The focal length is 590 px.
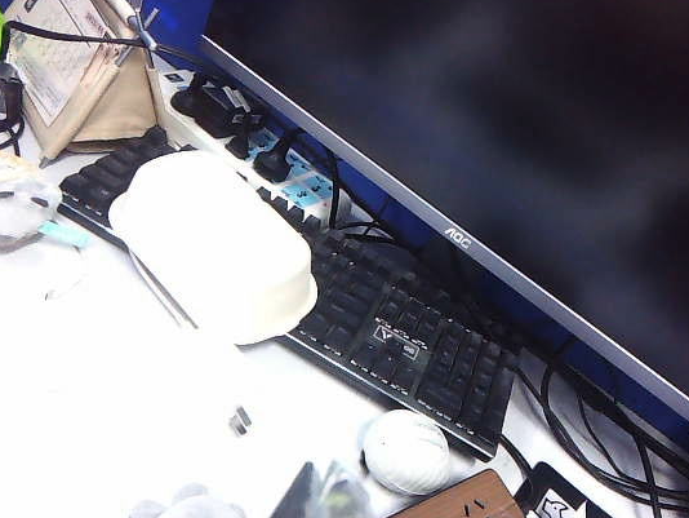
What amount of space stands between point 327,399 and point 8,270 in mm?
266

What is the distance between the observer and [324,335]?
19.51 inches

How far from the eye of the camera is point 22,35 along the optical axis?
604 mm

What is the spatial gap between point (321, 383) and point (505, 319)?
0.202 metres

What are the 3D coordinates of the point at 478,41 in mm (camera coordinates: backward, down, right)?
(-421, -159, 98)

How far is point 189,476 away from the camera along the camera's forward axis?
1.319 feet

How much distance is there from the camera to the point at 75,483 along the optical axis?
0.372 meters

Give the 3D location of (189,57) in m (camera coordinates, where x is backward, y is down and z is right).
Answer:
(-0.615, -0.210, -0.161)

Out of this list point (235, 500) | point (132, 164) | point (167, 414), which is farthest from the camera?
point (132, 164)

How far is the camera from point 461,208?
1.573 feet

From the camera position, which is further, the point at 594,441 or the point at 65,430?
the point at 594,441

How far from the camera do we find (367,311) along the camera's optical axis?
52.5 cm

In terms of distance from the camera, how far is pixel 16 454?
371 millimetres

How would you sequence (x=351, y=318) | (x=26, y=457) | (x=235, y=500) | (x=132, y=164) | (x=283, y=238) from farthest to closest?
(x=132, y=164) > (x=351, y=318) > (x=283, y=238) > (x=235, y=500) > (x=26, y=457)

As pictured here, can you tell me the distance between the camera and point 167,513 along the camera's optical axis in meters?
0.350

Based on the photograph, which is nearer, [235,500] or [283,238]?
[235,500]

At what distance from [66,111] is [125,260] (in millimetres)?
153

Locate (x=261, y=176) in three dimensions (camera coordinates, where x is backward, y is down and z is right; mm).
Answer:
(-631, -89, -89)

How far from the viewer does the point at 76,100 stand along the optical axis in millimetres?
540

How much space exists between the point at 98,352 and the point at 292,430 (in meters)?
0.154

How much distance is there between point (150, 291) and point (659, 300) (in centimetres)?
40.1

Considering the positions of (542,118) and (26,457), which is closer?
(26,457)

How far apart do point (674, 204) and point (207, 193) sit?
0.350m
